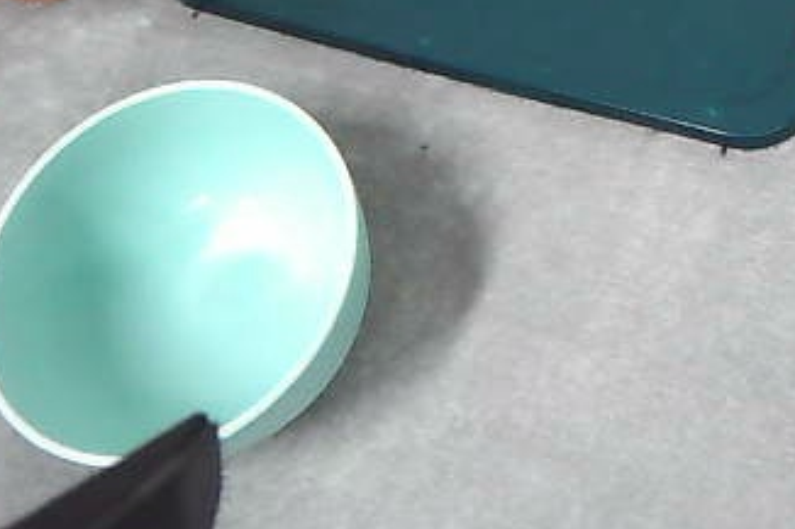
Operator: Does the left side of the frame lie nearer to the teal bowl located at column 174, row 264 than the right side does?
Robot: yes
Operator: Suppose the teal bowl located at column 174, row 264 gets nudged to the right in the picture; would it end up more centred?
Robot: yes
